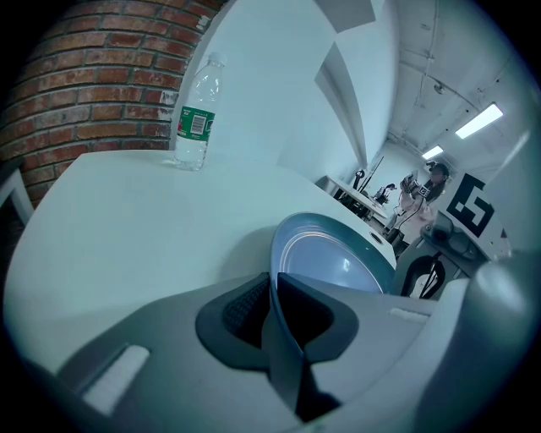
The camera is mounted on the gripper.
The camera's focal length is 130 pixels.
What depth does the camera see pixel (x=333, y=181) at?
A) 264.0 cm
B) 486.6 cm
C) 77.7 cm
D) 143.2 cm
D
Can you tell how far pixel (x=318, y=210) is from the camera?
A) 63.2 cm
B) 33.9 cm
B
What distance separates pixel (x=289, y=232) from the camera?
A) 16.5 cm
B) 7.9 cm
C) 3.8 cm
A
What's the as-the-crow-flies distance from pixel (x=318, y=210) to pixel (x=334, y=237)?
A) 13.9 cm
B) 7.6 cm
A
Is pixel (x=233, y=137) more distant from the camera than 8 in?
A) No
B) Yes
B
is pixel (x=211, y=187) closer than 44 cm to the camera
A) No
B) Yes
B
